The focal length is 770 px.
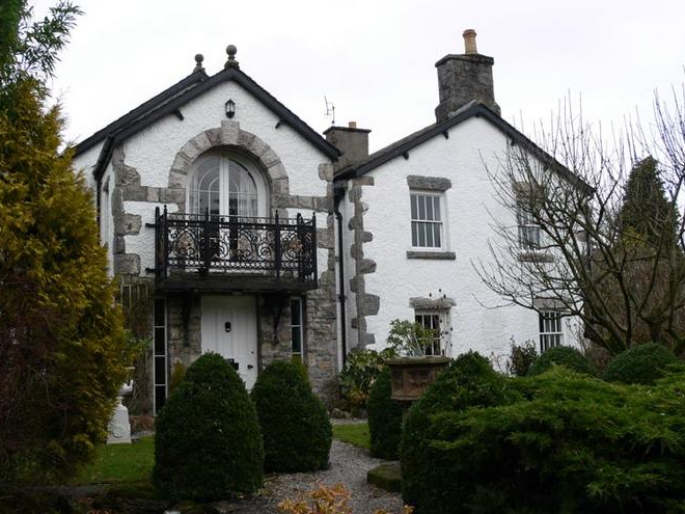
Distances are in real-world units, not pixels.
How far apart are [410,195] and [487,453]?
12.0 metres

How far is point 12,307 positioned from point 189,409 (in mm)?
2031

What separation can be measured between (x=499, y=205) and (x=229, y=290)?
6844 millimetres

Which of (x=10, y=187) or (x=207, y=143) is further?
(x=207, y=143)

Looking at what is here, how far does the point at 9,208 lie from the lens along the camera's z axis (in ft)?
23.7

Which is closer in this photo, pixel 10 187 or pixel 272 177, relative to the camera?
pixel 10 187

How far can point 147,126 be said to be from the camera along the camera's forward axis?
14.6 metres

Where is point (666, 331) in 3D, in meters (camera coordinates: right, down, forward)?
(4.64, 1.07, 11.07)

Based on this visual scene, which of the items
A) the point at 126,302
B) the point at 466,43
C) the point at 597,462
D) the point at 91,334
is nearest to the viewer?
the point at 597,462

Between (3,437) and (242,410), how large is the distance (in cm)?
246

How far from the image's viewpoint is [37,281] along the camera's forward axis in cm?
716

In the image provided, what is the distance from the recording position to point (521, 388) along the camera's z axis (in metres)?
6.22

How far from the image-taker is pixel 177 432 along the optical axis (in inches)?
304

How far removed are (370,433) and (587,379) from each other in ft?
17.2

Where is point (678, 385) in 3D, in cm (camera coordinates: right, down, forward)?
(234, 90, 541)

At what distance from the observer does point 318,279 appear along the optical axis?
612 inches

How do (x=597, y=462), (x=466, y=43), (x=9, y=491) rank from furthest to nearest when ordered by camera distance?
(x=466, y=43), (x=9, y=491), (x=597, y=462)

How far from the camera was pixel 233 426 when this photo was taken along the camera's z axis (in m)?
7.76

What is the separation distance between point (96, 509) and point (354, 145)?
1319 cm

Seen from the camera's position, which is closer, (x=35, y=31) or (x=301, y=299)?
(x=35, y=31)

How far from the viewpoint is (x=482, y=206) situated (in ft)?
57.5

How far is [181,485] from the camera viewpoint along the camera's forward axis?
7.59 meters

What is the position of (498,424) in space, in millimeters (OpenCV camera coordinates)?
(1028, 1100, 5086)
